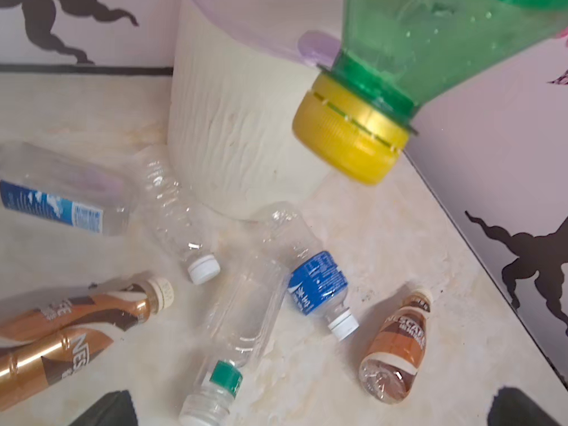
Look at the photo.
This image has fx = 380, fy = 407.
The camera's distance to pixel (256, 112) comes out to 35.9 centimeters.
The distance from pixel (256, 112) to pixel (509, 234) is 55.2 centimeters.
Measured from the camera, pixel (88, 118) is 49.7 centimeters away.
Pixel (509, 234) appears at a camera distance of 66.8 centimeters.
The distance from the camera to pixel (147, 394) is 36.4 centimeters.
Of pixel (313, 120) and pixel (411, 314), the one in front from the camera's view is pixel (313, 120).
